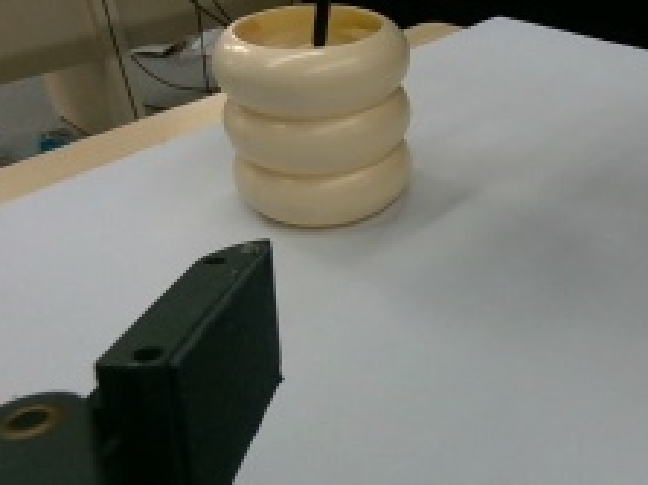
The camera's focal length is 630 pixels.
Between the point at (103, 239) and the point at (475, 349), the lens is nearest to the point at (475, 349).
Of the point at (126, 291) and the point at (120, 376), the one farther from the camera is the point at (126, 291).
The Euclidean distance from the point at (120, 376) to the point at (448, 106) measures 17.3 inches.
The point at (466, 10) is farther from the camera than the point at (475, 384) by 38.1 inches.
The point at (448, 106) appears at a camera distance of 18.8 inches.
